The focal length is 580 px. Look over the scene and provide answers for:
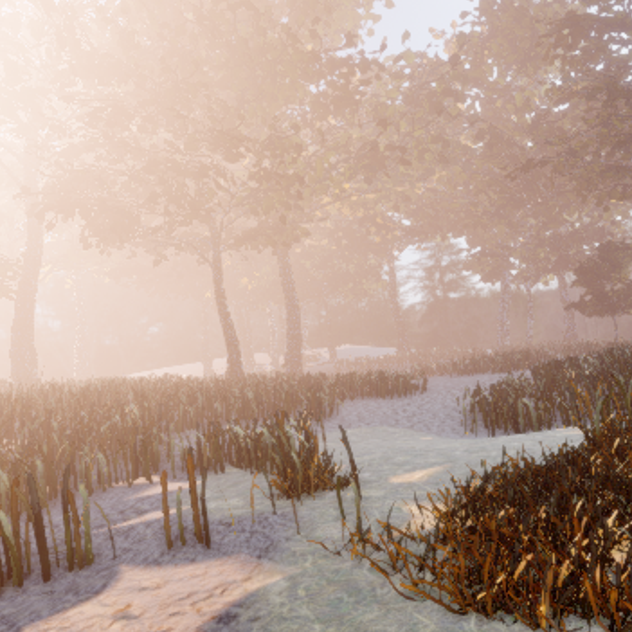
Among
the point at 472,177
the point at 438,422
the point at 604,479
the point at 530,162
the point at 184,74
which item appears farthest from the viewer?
the point at 472,177

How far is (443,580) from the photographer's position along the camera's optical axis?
4.73m

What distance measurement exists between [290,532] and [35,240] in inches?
1474

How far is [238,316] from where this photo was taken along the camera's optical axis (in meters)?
68.1

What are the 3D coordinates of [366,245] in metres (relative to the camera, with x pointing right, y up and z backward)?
(5.45, 7.24, -60.01)

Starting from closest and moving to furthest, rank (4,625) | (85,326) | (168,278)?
(4,625) → (168,278) → (85,326)

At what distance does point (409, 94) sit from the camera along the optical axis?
40.9 m

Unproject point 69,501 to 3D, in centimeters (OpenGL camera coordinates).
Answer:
(-277, -212, -669)

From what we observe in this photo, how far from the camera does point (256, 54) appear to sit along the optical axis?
3177 centimetres

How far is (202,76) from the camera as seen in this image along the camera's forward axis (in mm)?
32789

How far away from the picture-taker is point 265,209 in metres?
32.5

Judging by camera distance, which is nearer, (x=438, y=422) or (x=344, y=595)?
(x=344, y=595)

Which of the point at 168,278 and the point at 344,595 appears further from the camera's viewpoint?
the point at 168,278

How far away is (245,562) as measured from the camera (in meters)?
6.04

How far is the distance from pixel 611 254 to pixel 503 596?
1623 inches

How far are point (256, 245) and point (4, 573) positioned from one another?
113ft

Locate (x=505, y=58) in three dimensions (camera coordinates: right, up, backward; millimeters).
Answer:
(17224, 23185, -51731)

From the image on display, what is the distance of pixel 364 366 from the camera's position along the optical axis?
2189 inches

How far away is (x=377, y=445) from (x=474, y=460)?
5239mm

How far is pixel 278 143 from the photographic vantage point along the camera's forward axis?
29.3 metres

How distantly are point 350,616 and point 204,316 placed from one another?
6088 centimetres

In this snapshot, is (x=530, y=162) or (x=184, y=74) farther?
(x=530, y=162)

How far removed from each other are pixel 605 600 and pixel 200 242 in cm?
3742
